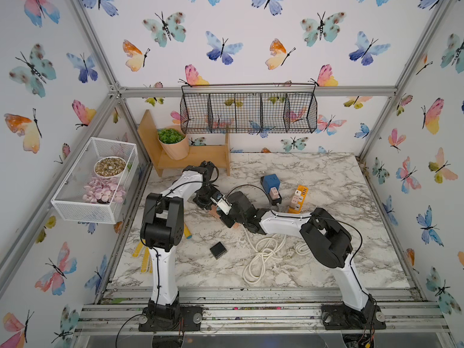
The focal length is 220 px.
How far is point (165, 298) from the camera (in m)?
0.630
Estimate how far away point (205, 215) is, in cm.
100.9
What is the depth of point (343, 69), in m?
0.925
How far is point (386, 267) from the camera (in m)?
0.863
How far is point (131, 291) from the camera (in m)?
0.835
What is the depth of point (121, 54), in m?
0.856
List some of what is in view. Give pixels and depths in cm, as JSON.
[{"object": "black plug adapter", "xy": [217, 250], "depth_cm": 88.0}, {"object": "white wire basket", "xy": [102, 188], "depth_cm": 63.2}, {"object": "pink succulent flowers", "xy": [99, 189], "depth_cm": 63.1}, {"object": "bowl of pebbles", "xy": [111, 166], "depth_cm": 72.5}, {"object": "pink plug adapter", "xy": [274, 194], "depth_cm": 99.4}, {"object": "black wire basket", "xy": [293, 108], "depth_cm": 100.1}]
